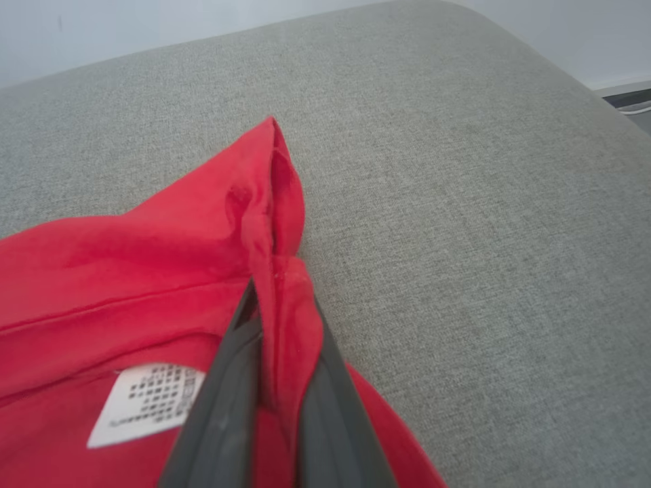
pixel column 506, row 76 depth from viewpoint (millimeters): 241
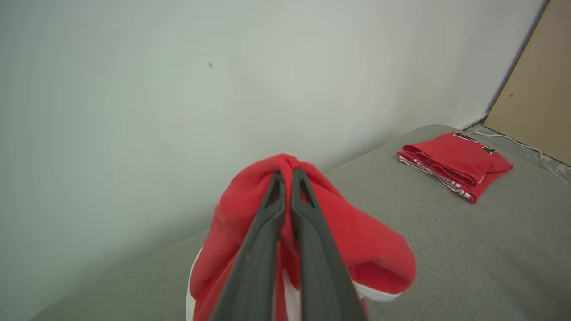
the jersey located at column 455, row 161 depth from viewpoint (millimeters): 444
